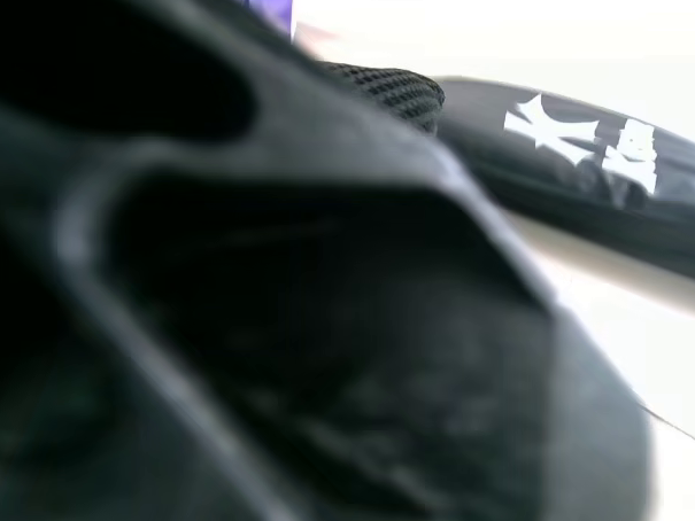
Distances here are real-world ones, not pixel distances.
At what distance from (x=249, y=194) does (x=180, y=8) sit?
44 millimetres

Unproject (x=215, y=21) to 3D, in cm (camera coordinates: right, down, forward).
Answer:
(-2.9, -5.2, 9.9)

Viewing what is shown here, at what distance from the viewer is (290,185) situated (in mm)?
88

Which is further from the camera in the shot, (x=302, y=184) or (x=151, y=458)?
(x=302, y=184)

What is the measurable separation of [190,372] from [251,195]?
3.5 cm

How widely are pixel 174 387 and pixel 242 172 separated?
4.6 centimetres

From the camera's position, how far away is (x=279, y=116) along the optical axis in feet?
0.312

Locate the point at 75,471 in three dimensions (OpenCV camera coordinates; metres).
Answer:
(-0.038, 0.030, 0.063)

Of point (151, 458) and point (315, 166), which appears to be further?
point (315, 166)

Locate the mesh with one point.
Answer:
(387, 88)

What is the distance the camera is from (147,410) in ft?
0.205

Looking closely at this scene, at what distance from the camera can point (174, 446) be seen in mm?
62

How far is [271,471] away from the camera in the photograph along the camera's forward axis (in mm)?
78

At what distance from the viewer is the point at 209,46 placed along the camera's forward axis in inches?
3.71

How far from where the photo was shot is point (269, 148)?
0.315ft

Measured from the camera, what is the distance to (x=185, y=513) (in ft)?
0.223
